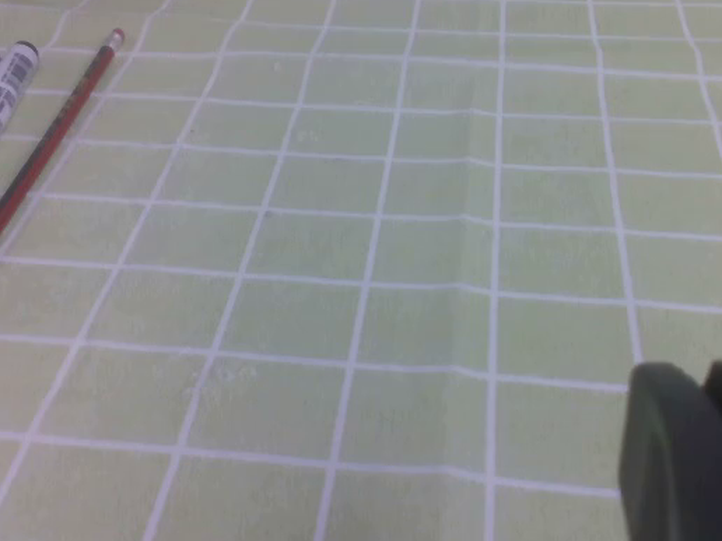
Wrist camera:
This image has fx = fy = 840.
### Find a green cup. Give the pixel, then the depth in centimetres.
No green cup in this image.

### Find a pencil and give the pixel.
<38, 155>

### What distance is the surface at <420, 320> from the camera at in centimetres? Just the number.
30.0

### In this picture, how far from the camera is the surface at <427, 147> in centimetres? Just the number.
37.9

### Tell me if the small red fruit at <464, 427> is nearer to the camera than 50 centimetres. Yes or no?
Not in the image.

